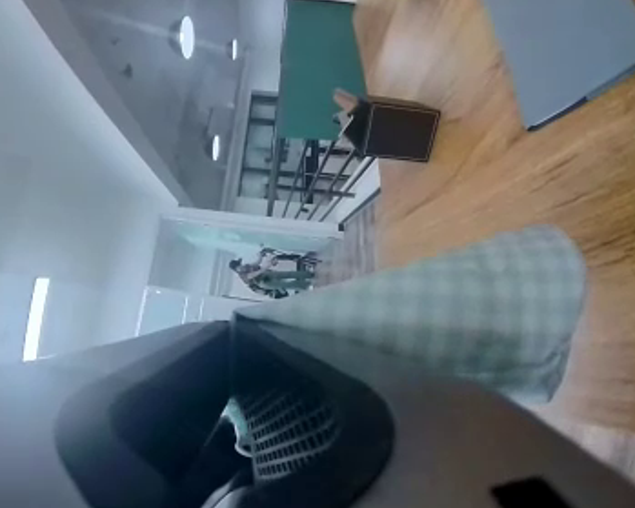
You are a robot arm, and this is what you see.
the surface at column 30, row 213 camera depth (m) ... 1.6
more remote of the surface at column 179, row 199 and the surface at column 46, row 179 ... surface at column 179, row 199
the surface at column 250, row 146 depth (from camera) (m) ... 4.7
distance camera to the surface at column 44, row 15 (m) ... 0.5
